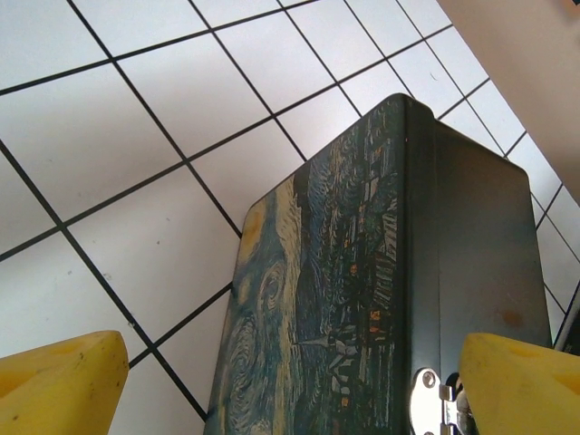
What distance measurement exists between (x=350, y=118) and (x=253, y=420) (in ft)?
1.00

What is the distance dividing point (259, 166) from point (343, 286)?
0.19 meters

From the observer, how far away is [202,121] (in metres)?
0.30

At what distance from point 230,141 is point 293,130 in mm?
67

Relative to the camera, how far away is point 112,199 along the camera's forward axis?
25.4cm

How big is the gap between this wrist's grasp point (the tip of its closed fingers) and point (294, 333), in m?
0.08

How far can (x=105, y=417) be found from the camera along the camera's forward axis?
0.280 feet

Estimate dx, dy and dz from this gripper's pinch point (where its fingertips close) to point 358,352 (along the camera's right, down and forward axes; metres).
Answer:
(0.023, 0.013, 0.032)

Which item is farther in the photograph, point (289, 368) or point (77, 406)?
point (289, 368)

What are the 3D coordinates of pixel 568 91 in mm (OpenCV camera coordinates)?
(426, -194, 539)

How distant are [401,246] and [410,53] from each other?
435 millimetres

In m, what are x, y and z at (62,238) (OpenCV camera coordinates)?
(-0.148, 0.013, 0.233)

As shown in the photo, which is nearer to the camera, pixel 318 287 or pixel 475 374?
pixel 475 374

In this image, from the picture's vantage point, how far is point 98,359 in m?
0.08

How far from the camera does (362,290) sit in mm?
134

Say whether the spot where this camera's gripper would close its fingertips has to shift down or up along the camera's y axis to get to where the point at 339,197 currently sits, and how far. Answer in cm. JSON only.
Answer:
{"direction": "up", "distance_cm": 4.5}

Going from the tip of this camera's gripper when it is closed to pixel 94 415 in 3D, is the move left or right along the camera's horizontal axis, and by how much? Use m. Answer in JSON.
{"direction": "left", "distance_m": 0.045}

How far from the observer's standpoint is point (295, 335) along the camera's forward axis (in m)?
0.17

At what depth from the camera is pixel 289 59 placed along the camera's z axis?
37.0cm

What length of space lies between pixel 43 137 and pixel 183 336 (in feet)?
0.55

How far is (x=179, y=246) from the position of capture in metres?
0.27

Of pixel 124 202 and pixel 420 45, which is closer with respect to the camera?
pixel 124 202

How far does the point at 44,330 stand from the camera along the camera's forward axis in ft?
0.70

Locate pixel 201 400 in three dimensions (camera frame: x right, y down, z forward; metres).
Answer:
(-0.059, 0.123, 0.242)

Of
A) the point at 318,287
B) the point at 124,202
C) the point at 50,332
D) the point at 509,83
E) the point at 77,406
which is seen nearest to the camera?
the point at 77,406

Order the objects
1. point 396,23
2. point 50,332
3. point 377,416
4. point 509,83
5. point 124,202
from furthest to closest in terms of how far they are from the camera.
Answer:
point 509,83
point 396,23
point 124,202
point 50,332
point 377,416

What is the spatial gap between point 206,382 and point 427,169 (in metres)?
0.20
